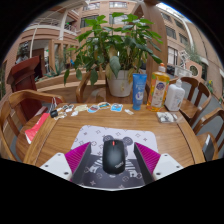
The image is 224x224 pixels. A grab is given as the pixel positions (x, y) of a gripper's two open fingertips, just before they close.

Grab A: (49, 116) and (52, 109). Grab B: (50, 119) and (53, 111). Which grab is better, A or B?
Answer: B

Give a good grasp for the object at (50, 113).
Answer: [[47, 118], [60, 111]]

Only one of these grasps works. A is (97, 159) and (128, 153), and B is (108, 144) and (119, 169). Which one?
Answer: A

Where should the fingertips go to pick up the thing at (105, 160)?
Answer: [[98, 156], [128, 156]]

